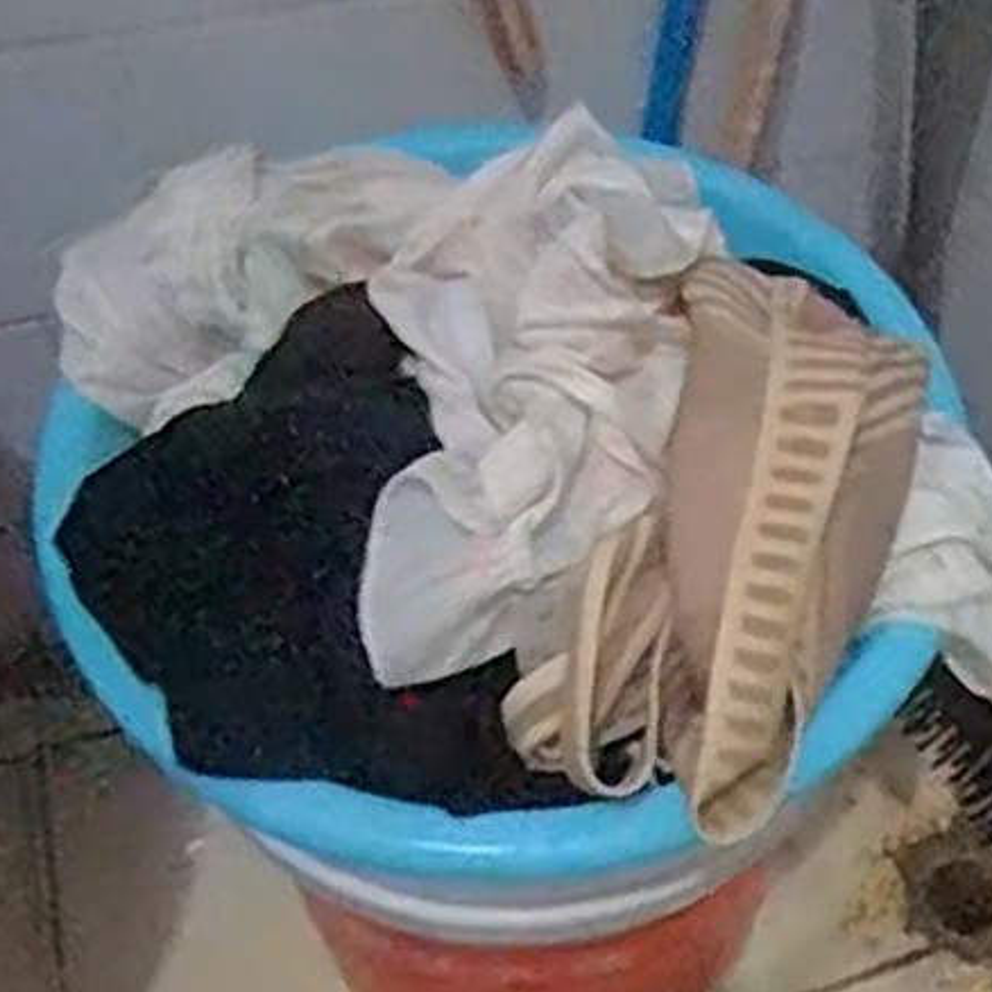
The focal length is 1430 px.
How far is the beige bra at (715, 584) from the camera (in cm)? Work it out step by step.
Edges: (820, 289), (602, 796)
Physical size ≈ 18.4 cm
Size in pixels = √((820 − 602)² + (796 − 289)²) = 552 px
Depth = focal length × physical size ÷ size in pixels = 1430 × 18.4 ÷ 552 = 47.7 cm
